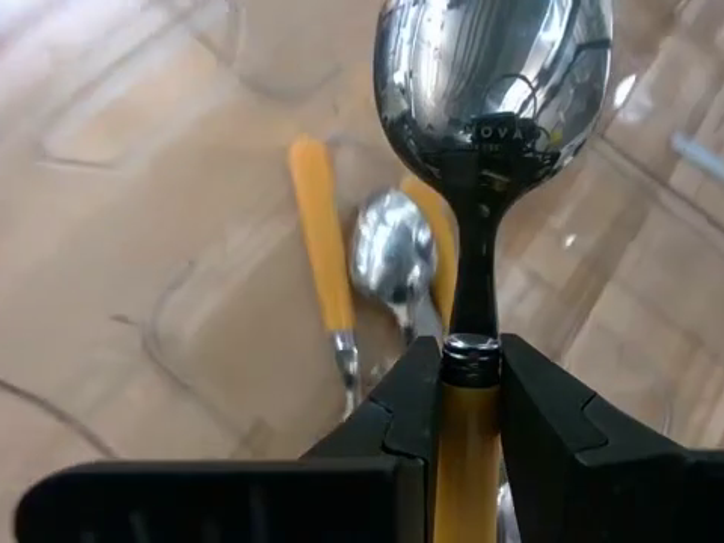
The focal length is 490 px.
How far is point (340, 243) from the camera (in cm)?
23.6
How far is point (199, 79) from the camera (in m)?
0.252
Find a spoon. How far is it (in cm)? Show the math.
Position in the image: (392, 246)
Opposite edges: (387, 191), (397, 320)
Apparent size = √((397 − 387)² + (320 − 191)²) = 129 px
Physical size ≈ 6.4 cm
Depth = focal length × physical size / apparent size = 490 × 6.4 / 129 = 24.3 cm
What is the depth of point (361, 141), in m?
0.257
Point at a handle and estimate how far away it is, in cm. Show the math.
Position in the image: (312, 174)
Opposite edges: (304, 135), (344, 329)
Apparent size = √((344 − 304)² + (329 − 135)²) = 198 px
Physical size ≈ 10.0 cm
Depth = focal length × physical size / apparent size = 490 × 10.0 / 198 = 24.7 cm
